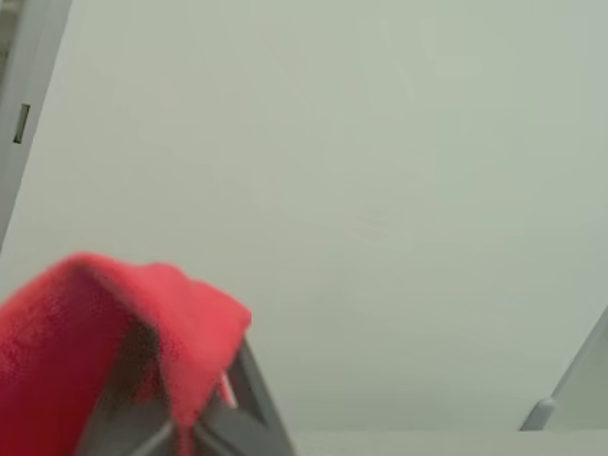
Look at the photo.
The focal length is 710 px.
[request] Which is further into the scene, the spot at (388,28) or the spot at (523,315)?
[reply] The spot at (523,315).
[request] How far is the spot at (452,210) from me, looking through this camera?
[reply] Approximately 814 mm.
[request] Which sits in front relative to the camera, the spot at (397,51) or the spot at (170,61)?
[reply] The spot at (170,61).
